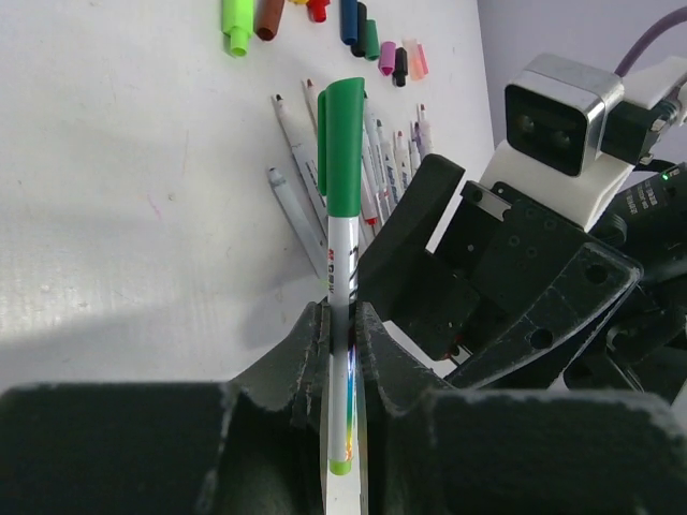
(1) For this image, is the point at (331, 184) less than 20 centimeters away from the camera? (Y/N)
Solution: Y
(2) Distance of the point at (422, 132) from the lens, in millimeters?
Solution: about 426 millimeters
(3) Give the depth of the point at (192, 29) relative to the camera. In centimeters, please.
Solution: about 20.7 centimeters
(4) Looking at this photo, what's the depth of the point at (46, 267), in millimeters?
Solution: about 145 millimeters
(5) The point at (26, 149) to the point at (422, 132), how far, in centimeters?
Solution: about 35.3 centimeters
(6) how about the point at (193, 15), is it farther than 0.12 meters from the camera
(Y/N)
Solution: Y
